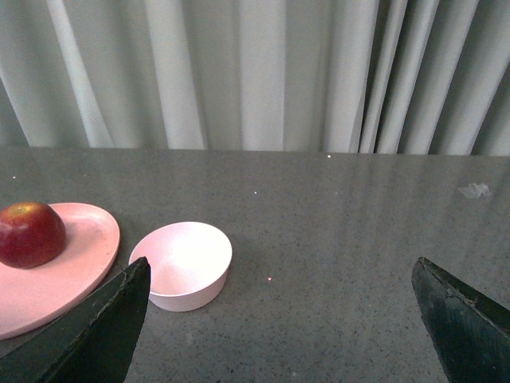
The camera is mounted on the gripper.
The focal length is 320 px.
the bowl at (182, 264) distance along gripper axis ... 24 centimetres.
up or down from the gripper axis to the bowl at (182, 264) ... Down.
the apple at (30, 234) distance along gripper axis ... 24 centimetres.
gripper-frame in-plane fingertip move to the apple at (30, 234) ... 29 centimetres to the left, 17 centimetres down.
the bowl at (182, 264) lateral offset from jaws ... 10 centimetres to the left.
